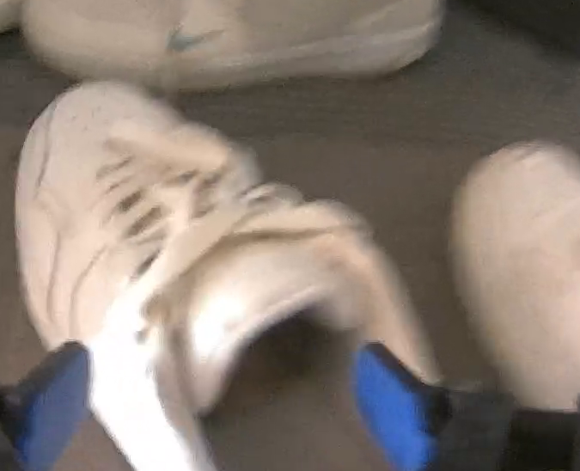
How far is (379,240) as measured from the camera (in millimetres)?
340

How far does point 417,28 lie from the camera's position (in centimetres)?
39.5

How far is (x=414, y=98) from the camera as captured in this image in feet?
1.346

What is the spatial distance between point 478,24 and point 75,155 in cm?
35.2

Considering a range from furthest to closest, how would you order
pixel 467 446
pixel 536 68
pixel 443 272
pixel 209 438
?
pixel 536 68
pixel 443 272
pixel 209 438
pixel 467 446

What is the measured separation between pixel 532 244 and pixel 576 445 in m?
0.208

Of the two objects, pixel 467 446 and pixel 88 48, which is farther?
pixel 88 48

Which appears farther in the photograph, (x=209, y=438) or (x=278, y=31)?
(x=278, y=31)

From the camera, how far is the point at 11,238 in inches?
12.05

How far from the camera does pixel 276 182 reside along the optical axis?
35.3cm

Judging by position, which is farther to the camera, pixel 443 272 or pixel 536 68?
pixel 536 68

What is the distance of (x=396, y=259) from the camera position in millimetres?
335

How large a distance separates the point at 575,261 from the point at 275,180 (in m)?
0.167

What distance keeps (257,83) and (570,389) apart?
256 millimetres

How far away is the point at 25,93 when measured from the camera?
363mm

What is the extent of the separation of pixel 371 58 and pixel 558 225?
17.6 centimetres

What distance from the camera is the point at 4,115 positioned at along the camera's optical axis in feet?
1.153

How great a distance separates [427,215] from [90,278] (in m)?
0.199

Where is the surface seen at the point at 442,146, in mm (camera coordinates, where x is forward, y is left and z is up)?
(389, -95, 55)

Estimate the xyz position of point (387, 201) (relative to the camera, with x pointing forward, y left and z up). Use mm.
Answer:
(357, -55, 19)

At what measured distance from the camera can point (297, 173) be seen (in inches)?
14.11

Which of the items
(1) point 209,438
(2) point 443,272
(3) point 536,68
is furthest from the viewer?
(3) point 536,68

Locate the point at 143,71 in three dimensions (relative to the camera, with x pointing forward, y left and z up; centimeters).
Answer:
(35.9, 8.5, 9.6)
